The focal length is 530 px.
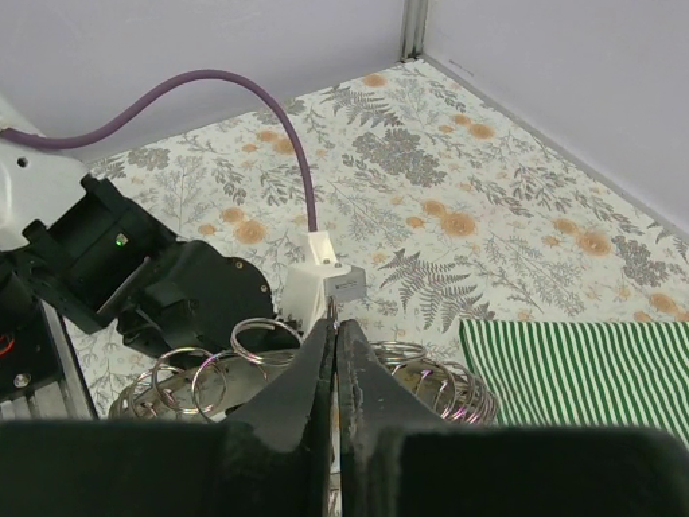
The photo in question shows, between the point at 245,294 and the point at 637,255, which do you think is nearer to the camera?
the point at 245,294

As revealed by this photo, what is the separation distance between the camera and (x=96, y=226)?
327 millimetres

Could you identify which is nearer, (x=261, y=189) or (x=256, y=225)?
(x=256, y=225)

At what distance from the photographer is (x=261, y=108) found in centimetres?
84.6

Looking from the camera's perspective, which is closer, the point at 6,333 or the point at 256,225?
the point at 6,333

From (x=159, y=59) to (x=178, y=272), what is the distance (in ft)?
1.952

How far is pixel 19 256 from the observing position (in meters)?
0.311

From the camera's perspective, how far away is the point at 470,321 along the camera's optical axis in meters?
0.567

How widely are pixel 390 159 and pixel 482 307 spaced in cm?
27.8

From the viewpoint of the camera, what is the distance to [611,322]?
1.917 feet

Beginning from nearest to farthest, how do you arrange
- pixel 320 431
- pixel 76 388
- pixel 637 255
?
1. pixel 320 431
2. pixel 76 388
3. pixel 637 255

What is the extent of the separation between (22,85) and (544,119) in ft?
2.490

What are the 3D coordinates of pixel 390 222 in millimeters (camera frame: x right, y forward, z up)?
(59, 679, 46)

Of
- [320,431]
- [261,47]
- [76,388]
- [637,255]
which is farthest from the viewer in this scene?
[261,47]

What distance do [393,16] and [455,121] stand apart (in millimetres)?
270

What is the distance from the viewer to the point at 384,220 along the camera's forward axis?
0.683 meters

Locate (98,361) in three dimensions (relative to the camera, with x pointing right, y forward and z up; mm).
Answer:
(-251, 533, -105)

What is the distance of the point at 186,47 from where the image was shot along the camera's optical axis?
788 millimetres

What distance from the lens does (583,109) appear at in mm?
766

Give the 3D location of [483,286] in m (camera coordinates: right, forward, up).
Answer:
(0.162, 0.614, -0.032)

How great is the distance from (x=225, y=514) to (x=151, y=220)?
0.356 meters

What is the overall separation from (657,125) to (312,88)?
1.850ft

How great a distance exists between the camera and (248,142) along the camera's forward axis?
787mm
